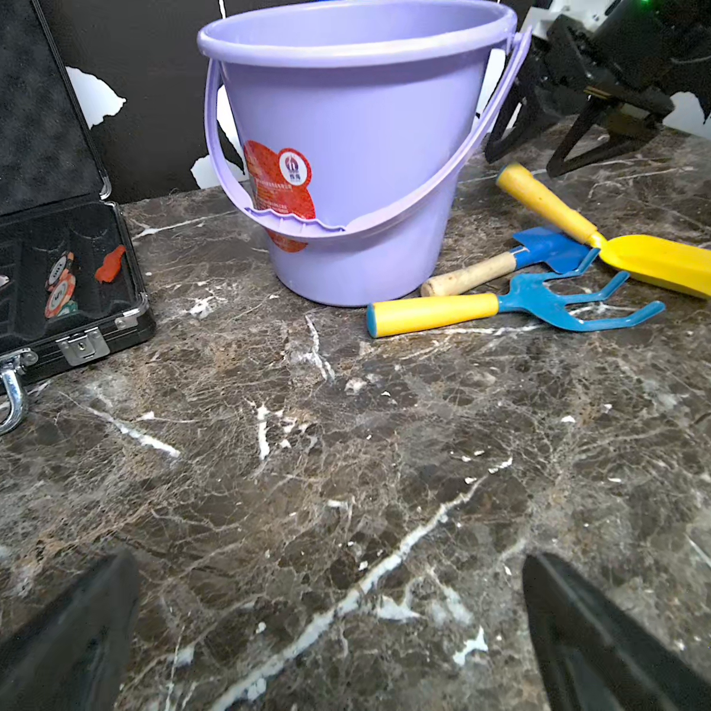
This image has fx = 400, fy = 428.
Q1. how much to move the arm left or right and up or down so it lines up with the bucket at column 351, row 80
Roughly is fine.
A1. Right: 0.01 m / up: 0.11 m.

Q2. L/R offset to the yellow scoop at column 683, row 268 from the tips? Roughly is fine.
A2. Right: 0.29 m.

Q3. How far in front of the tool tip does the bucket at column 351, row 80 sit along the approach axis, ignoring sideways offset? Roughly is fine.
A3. Roughly 0.18 m.

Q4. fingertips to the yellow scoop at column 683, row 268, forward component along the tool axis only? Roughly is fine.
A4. Roughly 0.26 m.

